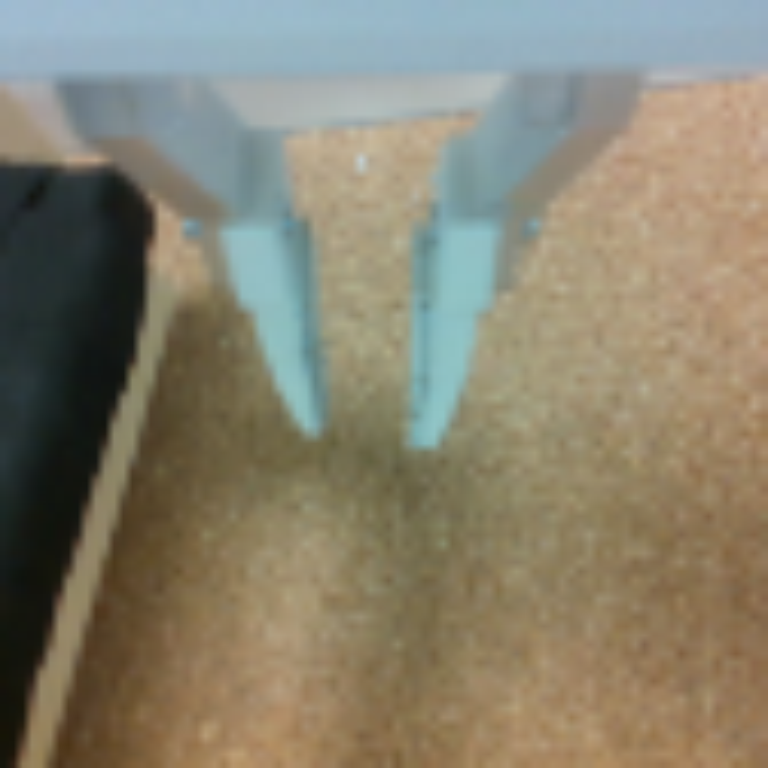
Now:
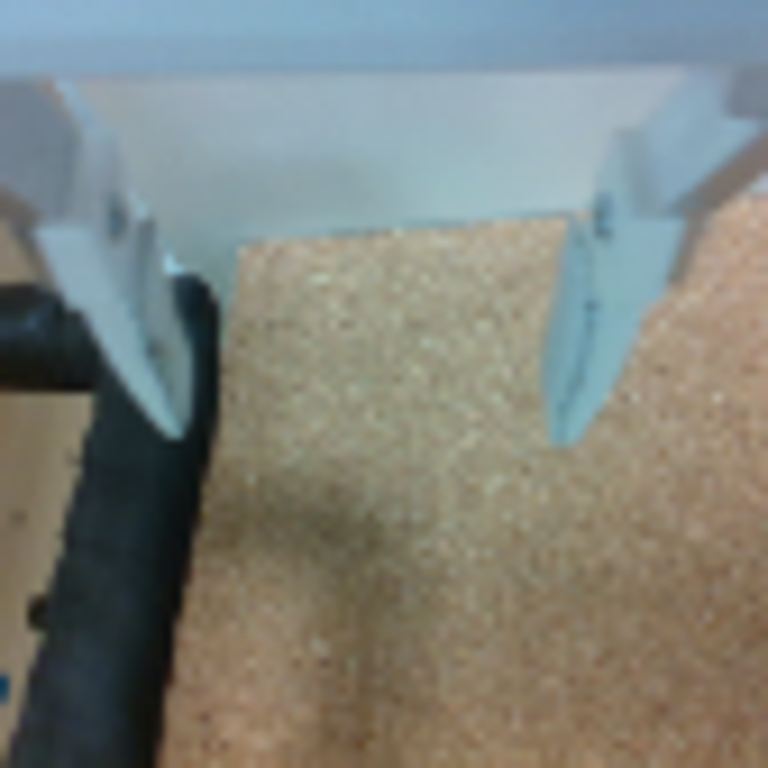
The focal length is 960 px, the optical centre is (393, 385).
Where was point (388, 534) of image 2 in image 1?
out of view
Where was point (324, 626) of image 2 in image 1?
out of view
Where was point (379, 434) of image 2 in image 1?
out of view
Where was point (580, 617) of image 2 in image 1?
hidden
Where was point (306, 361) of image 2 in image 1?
out of view
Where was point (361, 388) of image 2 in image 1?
out of view
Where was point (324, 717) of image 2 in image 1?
out of view
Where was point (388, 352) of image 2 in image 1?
out of view
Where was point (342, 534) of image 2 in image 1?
out of view
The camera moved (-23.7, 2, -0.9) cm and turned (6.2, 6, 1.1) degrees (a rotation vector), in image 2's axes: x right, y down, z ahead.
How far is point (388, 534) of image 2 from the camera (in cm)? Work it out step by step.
Match in image 1: out of view, so can't triangulate
Estimated depth ≈ 37.7 cm
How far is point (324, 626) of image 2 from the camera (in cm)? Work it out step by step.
Match in image 1: out of view, so can't triangulate
Estimated depth ≈ 36.0 cm
